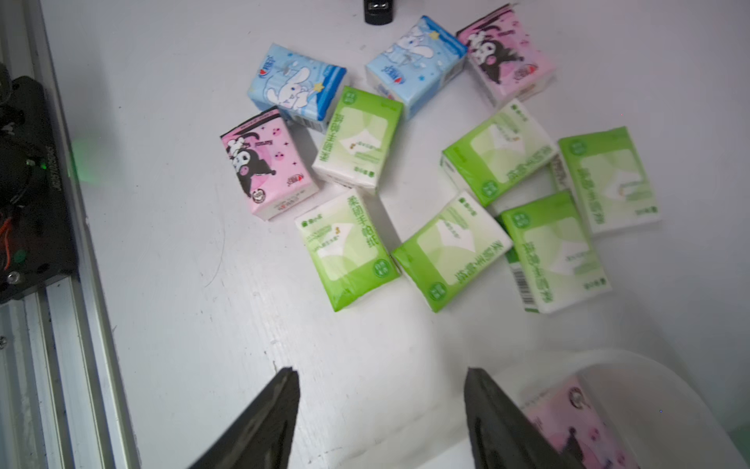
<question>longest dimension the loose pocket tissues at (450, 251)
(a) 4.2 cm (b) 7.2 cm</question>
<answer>b</answer>
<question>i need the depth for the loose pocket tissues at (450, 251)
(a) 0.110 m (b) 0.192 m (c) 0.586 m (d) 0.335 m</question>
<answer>b</answer>
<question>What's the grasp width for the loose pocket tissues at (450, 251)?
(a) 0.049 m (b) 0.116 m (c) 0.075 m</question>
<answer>a</answer>
